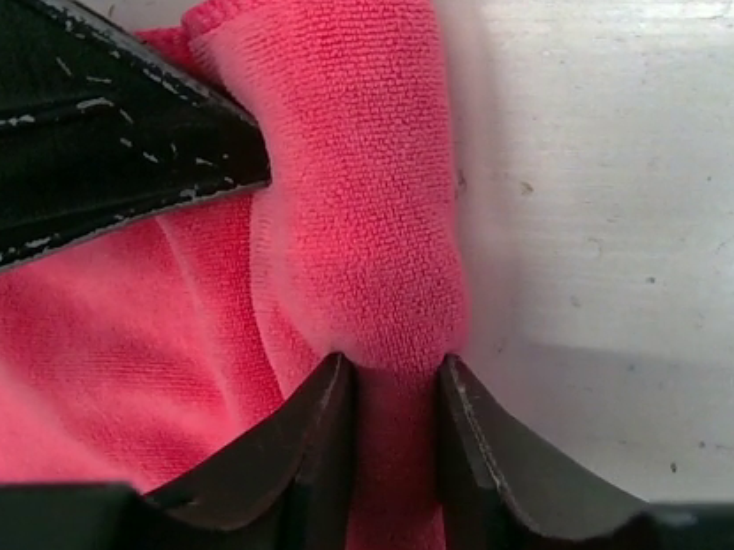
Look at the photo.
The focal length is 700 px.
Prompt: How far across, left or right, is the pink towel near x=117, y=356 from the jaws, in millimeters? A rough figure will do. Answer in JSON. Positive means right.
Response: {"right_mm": -75}

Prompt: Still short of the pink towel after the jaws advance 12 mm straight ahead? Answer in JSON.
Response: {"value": true}

